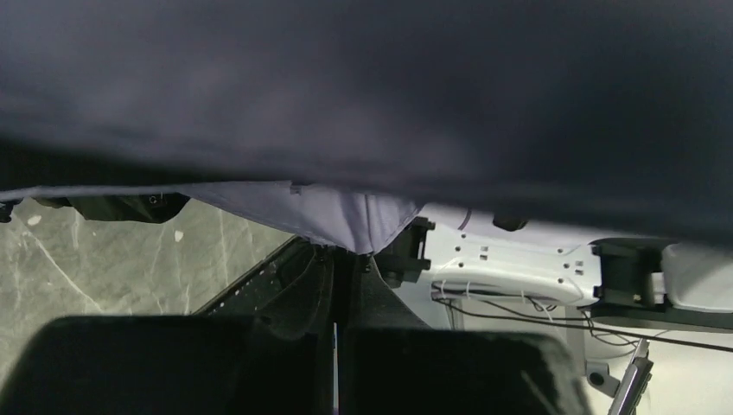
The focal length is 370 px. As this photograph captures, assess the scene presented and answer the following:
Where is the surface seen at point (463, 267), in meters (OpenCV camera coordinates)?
(0.110, 0.065, 0.418)

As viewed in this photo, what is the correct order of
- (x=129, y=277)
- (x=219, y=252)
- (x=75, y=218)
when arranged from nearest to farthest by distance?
(x=75, y=218) → (x=129, y=277) → (x=219, y=252)

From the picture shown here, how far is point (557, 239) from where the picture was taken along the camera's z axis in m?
0.426

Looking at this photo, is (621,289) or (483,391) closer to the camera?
(483,391)

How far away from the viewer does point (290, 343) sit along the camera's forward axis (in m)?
0.042

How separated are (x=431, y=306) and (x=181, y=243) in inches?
22.36

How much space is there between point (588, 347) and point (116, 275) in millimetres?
791

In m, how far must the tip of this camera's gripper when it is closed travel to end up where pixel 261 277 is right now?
0.303

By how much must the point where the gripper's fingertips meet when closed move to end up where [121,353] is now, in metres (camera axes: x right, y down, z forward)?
(-0.015, -0.005, -0.117)

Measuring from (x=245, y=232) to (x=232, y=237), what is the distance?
1.8 cm

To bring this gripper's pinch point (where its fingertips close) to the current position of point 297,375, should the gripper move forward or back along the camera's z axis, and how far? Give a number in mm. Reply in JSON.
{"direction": "back", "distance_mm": 100}

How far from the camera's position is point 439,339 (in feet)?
0.110

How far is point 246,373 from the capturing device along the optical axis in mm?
36

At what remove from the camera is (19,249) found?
25.5cm

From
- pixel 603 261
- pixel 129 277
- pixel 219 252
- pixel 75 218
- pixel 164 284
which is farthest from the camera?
pixel 603 261

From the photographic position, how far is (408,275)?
0.431m

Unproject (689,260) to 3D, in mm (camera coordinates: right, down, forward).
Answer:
(297, 47, 339)

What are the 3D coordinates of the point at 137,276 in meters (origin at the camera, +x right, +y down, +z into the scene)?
(-0.196, 0.057, 0.317)

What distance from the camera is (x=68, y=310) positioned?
276 millimetres

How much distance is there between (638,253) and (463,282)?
0.196 meters

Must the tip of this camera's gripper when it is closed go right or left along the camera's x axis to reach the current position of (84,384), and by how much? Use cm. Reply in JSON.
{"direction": "left", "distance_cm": 1.7}

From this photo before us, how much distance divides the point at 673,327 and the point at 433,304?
1.516ft

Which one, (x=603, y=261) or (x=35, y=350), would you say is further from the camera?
(x=603, y=261)

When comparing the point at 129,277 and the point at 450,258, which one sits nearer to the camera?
the point at 129,277

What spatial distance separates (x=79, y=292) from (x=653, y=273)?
0.544 meters

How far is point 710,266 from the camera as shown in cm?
31.7

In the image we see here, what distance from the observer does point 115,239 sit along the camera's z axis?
304 mm
